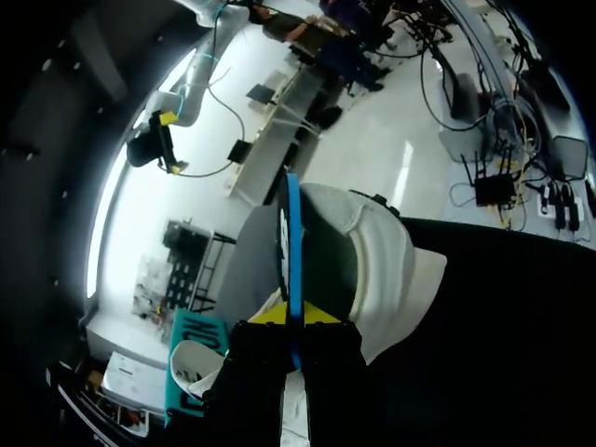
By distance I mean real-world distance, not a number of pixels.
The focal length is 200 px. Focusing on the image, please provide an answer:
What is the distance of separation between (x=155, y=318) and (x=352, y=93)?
4.698 metres

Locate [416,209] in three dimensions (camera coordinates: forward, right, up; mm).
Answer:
(952, 677, 110)

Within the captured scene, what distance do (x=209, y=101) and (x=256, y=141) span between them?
48.56 inches

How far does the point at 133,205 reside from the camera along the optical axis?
2222 millimetres

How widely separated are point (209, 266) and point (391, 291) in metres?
3.118

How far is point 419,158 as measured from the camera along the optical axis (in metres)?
1.027

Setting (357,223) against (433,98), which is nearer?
(357,223)

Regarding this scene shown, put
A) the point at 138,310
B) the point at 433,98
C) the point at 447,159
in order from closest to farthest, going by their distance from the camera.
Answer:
the point at 447,159 < the point at 433,98 < the point at 138,310

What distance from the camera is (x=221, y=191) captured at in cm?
273.5

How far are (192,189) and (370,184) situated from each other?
2393 millimetres

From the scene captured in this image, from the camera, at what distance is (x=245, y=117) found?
2680mm

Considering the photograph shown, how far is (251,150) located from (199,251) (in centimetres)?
149.3

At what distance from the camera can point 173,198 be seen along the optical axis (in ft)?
8.081

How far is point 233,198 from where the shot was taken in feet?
9.272

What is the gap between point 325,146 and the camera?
230.1 cm

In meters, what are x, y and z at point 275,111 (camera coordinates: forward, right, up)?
(2.380, -0.286, 1.631)

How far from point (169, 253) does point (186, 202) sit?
785 millimetres

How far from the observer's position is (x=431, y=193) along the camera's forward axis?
88.7 cm

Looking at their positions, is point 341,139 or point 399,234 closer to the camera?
point 399,234

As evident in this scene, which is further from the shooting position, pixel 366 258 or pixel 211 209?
pixel 211 209

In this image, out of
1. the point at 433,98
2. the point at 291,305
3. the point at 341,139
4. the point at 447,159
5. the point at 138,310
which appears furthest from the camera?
the point at 138,310

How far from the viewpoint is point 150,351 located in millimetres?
2131

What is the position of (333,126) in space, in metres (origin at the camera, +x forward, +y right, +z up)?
(2.332, 0.505, 1.361)
